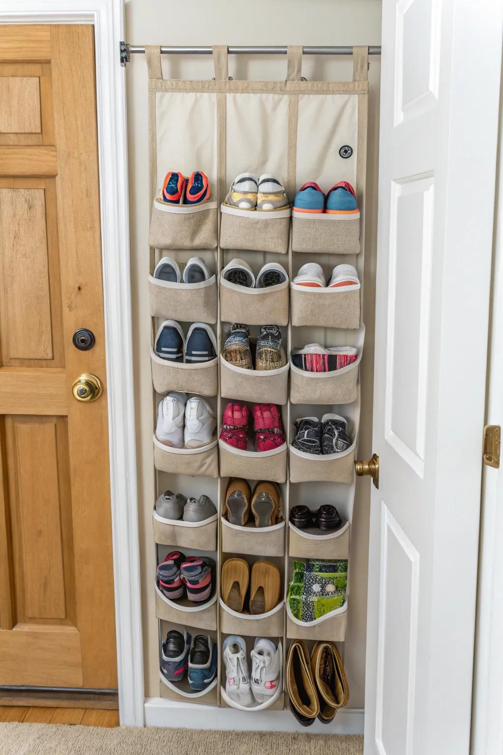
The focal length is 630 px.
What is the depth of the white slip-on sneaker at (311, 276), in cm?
165.0
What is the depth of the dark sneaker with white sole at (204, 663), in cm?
186.5
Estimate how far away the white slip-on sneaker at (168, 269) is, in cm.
168.3
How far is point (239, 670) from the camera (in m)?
1.837
